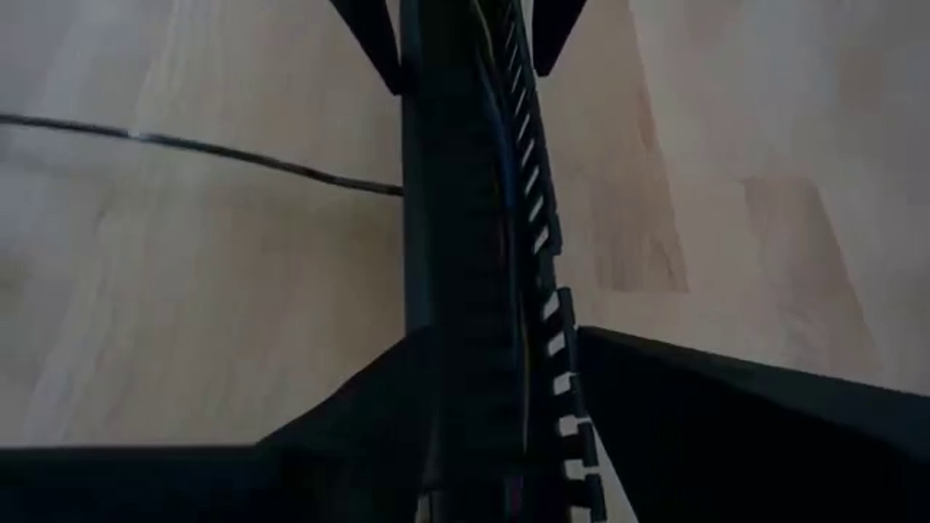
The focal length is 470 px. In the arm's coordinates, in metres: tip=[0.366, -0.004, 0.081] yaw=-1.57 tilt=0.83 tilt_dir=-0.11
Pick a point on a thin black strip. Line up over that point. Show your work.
Thin black strip: at (37, 122)
Going straight down, the gripper lands at: (471, 409)
Error right in the image ≈ -0.194 m
Error up in the image ≈ 0.117 m
Image right, in the arm's axes = (cos(yaw), sin(yaw)) = (cos(-1.57), sin(-1.57)) = (0.001, -1.000)
Image up, in the arm's axes = (-sin(yaw), cos(yaw)) = (1.000, 0.001)
Move = error right × image right + error up × image up = -0.194 × (0.001, -1.000) + 0.117 × (1.000, 0.001) = (0.117, 0.194) m
Target = tip + move = (0.366, -0.004) + (0.117, 0.194) = (0.483, 0.190) m
Length of the move = √(0.117² + 0.194²) = 0.227 m
Lined up before the move (within 0.02 m)? 0.227 ≥ 0.02, so no
